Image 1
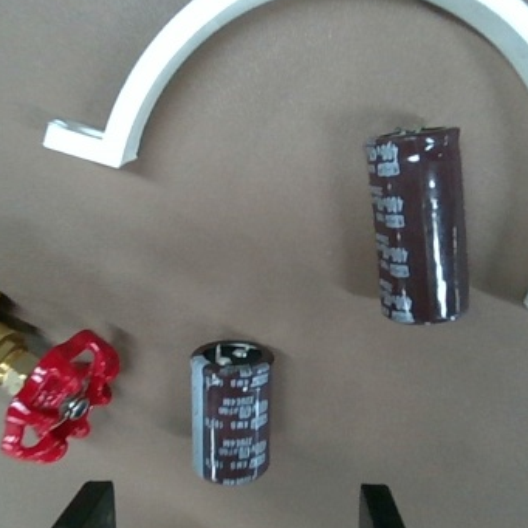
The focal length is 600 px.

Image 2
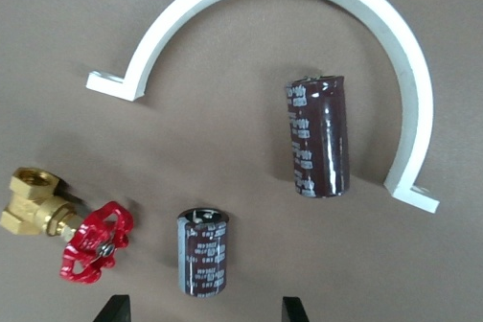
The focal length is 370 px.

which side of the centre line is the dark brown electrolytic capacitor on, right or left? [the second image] right
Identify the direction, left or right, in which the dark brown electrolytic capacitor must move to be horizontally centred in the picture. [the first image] left
